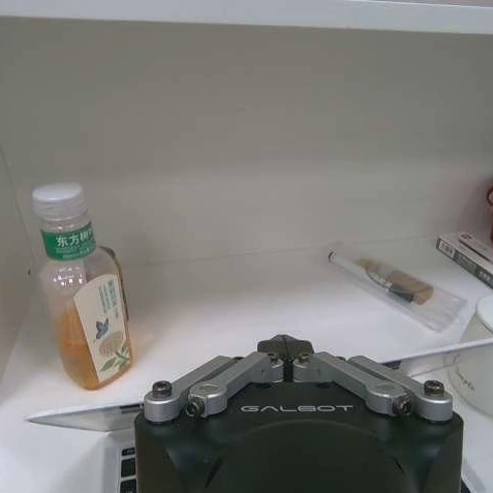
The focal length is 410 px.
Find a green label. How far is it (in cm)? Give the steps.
Position in the image: (69, 243)
Opposite edges: (67, 231), (72, 260)
Apparent span = sqrt((72 - 67)**2 + (260 - 231)**2) = 29 px
Real span ~ 2.3 cm
Depth = focal length * real span / apparent span = 410 * 2.3 / 29 = 32.5 cm
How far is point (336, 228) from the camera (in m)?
0.622
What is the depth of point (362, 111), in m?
0.534
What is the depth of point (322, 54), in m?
0.487
